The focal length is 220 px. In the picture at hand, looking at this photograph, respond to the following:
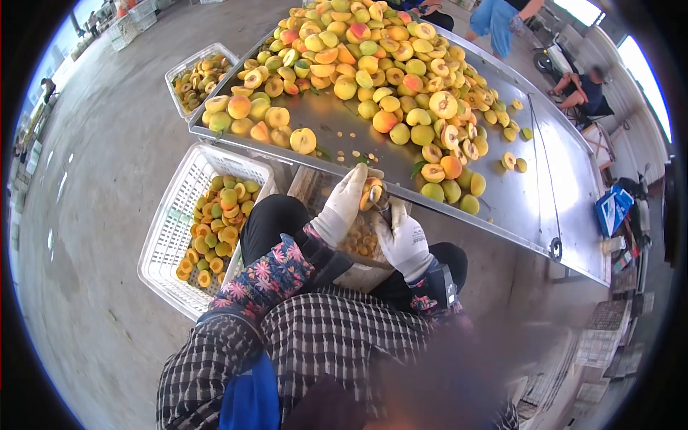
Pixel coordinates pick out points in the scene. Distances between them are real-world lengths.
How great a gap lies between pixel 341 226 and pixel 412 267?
0.13m

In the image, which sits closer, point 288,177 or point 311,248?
point 311,248

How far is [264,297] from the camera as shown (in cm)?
30.5

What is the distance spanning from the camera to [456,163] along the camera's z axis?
0.51 meters

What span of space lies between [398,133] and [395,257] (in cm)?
34.6

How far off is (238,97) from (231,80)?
18.8cm

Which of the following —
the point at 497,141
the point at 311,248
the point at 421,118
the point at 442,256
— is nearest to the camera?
the point at 311,248

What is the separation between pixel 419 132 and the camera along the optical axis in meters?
0.53

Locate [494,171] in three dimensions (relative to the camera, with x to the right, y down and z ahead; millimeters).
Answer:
(493, -130, 591)

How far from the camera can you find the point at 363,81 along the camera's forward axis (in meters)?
0.53

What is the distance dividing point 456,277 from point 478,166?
0.37m

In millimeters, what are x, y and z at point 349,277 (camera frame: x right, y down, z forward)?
(22, 252, 820)

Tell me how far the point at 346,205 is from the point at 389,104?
14.22 inches

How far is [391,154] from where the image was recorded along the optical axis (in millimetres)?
559

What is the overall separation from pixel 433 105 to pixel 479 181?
9.44 inches

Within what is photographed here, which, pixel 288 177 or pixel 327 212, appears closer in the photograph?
pixel 327 212

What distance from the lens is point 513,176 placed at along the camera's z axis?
0.60 m

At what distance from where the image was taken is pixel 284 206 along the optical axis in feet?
1.42

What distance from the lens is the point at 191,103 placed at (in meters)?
0.73

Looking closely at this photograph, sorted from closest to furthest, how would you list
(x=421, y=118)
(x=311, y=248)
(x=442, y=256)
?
(x=311, y=248), (x=442, y=256), (x=421, y=118)

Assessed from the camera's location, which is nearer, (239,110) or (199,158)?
(239,110)

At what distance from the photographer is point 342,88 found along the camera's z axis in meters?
0.55

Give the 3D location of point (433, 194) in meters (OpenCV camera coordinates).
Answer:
(0.219, -0.043, 0.508)
